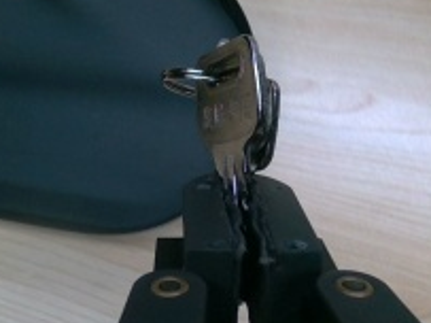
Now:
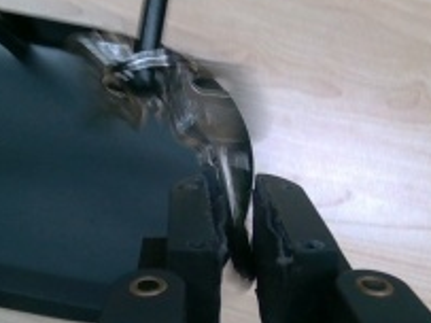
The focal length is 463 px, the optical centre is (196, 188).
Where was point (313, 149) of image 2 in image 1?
[329, 51]
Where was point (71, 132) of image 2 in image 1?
[73, 48]
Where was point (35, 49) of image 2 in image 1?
out of view
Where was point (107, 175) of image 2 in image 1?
[111, 90]
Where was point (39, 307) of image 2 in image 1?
[49, 225]
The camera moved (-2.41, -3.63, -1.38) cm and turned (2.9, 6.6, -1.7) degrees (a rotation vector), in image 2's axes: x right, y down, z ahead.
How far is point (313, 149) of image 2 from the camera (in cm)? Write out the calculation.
In image 1: (329, 51)
Lens distortion: small
With the camera's turn undone = (329, 51) rotated by (-2.9, -6.6, 1.7) degrees = (275, 82)
Disparity in y = 82 - 149 = -67 px
Pixels from centre = 82 - 188 = -106 px
Depth = (focal length · move down - pixels from centre · move ahead) / disparity = (463 · (-3.63) - (-106) · (-1.38)) / (-67) = (-1680.69 - 146.28) / (-67) = -1826.97 / (-67) = 27.3 cm
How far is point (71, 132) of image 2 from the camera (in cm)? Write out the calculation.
In image 1: (73, 48)
Lens distortion: small
With the camera's turn undone = (73, 48) rotated by (-2.9, -6.6, 1.7) degrees = (20, 64)
Disparity in y = 64 - 132 = -68 px
Pixels from centre = 64 - 188 = -124 px
Depth = (focal length · move down - pixels from centre · move ahead) / disparity = (463 · (-3.63) - (-124) · (-1.38)) / (-68) = (-1680.69 - 171.12) / (-68) = -1851.81 / (-68) = 27.2 cm
